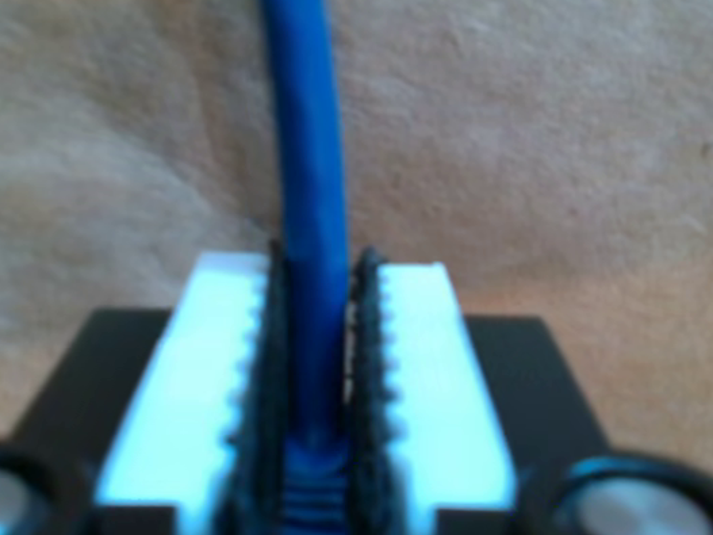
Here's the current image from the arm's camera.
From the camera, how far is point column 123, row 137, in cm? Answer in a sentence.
In camera coordinates, point column 123, row 137 has a depth of 10.1 centimeters.
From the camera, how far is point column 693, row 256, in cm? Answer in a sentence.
In camera coordinates, point column 693, row 256 has a depth of 11.2 centimeters.
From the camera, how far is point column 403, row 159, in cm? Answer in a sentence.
In camera coordinates, point column 403, row 159 has a depth of 10.3 centimeters.
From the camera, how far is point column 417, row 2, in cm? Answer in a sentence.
In camera coordinates, point column 417, row 2 has a depth of 9.8 centimeters.
